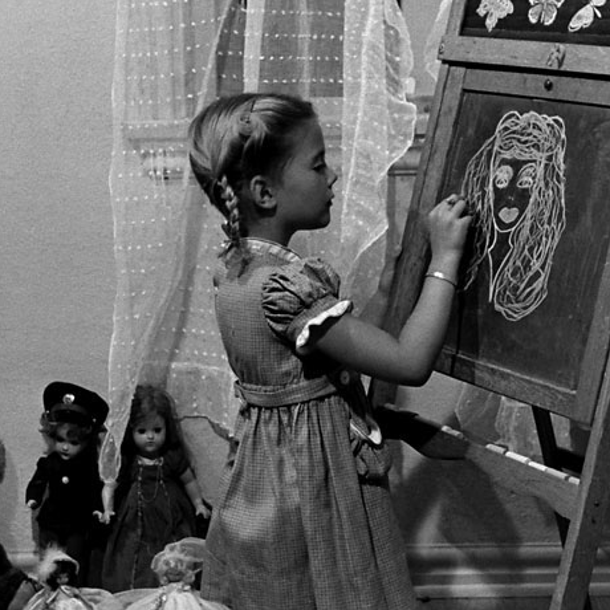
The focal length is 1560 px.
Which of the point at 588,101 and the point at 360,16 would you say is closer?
the point at 588,101

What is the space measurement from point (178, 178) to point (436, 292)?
0.57 m

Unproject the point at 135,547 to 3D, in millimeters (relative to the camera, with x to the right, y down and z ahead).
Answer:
(-270, 386, 2519)

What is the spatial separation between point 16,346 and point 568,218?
1.08m

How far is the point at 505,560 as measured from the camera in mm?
2619

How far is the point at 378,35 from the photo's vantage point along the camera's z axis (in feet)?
7.31

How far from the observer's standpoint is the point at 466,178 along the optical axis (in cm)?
205

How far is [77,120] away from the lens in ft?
8.22

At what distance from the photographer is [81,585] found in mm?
2547

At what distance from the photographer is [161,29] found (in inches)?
90.9

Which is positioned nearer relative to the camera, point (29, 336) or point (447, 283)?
point (447, 283)

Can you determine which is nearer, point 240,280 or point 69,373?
point 240,280

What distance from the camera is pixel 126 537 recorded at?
2.52m

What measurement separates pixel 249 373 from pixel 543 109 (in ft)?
1.73

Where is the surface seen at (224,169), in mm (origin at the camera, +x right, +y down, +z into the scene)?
(-106, -180, 2059)

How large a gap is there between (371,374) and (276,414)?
163 millimetres

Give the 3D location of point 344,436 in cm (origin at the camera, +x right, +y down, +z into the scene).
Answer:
(5, 18, 212)

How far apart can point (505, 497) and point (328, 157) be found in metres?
0.66

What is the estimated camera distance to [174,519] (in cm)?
253

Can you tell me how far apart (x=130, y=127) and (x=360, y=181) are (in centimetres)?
37

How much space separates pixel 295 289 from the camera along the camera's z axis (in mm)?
2016
